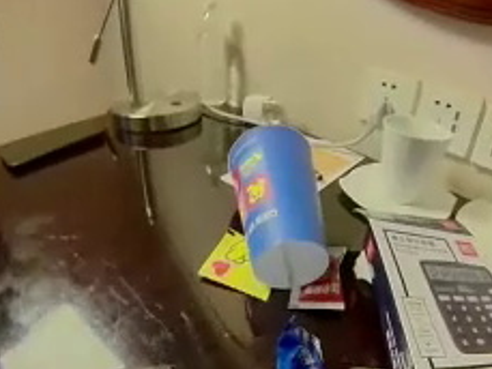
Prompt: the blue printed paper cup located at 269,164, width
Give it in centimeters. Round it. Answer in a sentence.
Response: The blue printed paper cup located at 269,164 is approximately 7 centimeters in width.

